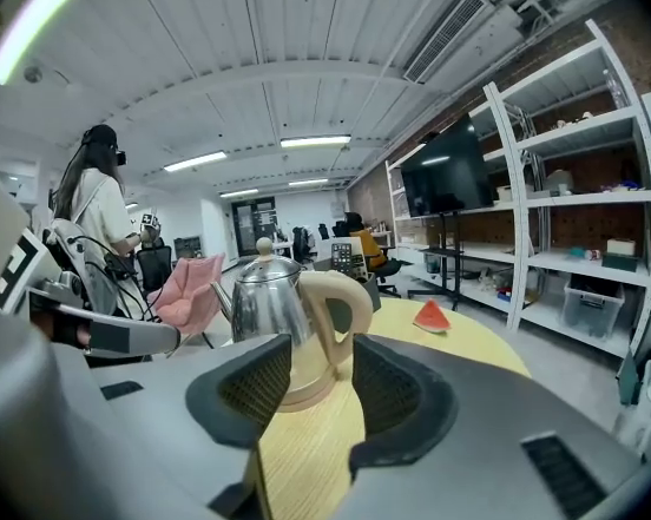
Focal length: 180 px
Tell me how far into the scene the kettle @ (257, 297) sits, measured from the camera. In m, please.
Answer: About 0.21 m
Need the camera-distance difference: the point at (354, 175) minus the point at (331, 90). In m, please.
Answer: About 3.38 m
Give me the direct distance from the point at (181, 109) to the kettle @ (257, 297). In m, please.
Answer: About 3.04 m
